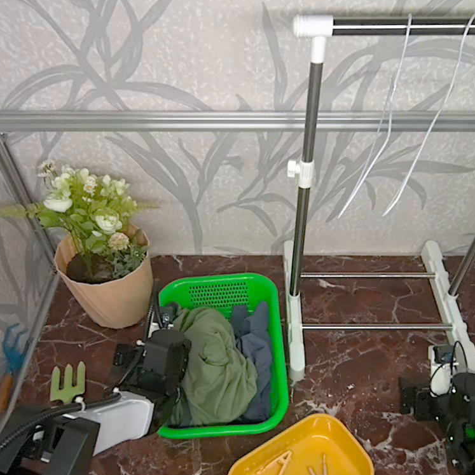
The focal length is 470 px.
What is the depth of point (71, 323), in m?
1.10
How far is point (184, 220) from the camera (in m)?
1.19
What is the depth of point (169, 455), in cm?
89.6
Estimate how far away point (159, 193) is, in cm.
112.8
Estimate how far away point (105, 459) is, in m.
0.89
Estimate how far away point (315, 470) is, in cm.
86.5
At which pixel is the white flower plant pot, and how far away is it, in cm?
(101, 242), 96.8 cm
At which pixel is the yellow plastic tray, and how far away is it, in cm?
(301, 474), 86.4 cm
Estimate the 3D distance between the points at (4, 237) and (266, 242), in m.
0.63
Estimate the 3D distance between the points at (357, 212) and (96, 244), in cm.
62.7
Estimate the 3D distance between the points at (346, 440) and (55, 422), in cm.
52.8
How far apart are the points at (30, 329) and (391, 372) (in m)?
0.86
